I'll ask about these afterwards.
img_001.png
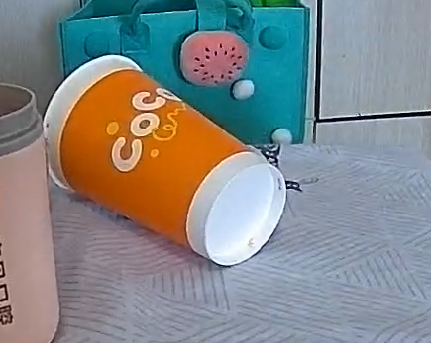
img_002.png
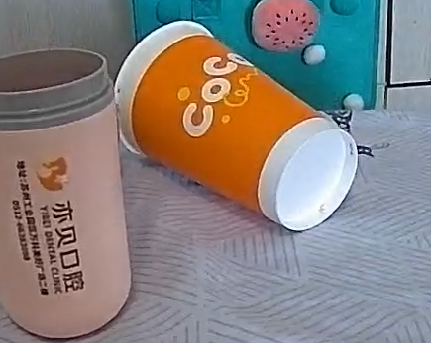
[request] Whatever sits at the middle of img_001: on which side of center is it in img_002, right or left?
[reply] right
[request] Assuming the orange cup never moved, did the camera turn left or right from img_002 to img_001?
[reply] right
